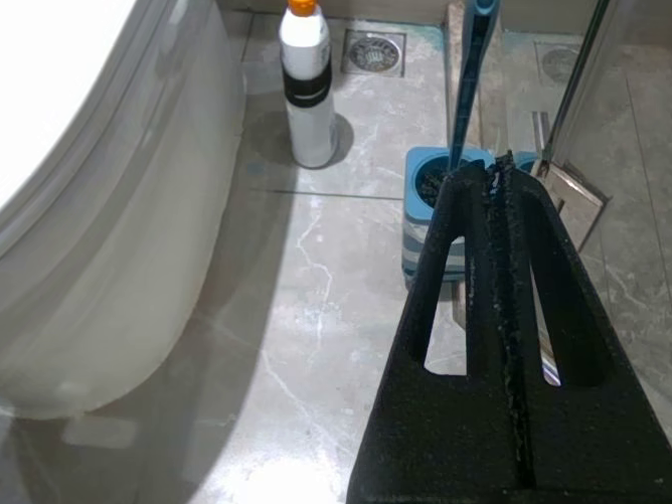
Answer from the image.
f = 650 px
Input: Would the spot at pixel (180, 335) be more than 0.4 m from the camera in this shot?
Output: yes
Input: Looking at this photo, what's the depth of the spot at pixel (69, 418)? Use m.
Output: 0.783 m
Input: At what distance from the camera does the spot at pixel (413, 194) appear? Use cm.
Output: 69.1 cm
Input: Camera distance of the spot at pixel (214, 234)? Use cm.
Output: 87.9 cm
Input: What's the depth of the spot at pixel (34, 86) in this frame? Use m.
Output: 0.425 m
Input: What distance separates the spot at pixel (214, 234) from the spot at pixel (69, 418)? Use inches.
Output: 10.6 in
